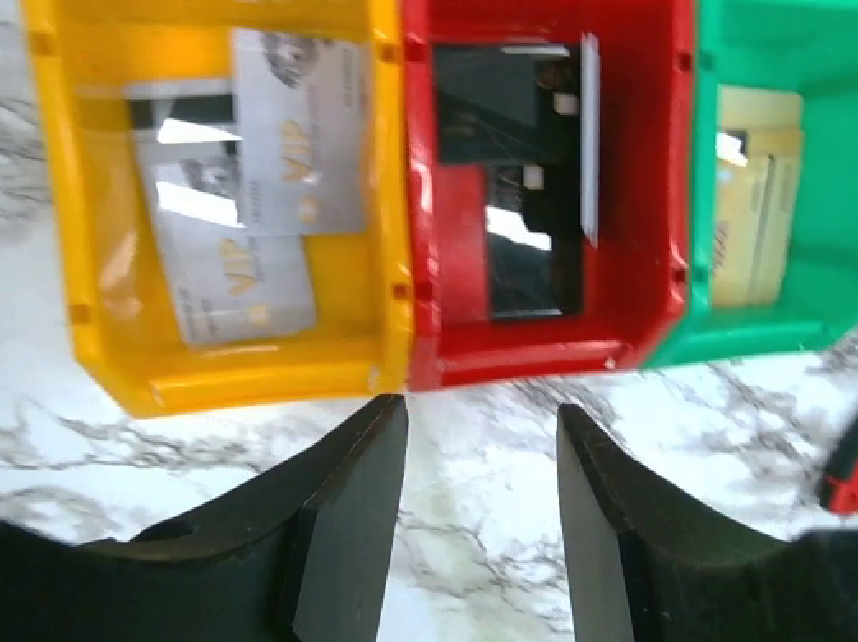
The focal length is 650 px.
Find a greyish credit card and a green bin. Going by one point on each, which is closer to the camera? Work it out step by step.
Greyish credit card: pixel (298, 84), depth ≈ 28.1 cm
Green bin: pixel (844, 46), depth ≈ 32.2 cm
Depths: 28.1 < 32.2
Closer to the camera: greyish credit card
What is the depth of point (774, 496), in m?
0.424
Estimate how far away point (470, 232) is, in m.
0.328
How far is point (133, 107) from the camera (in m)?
0.268
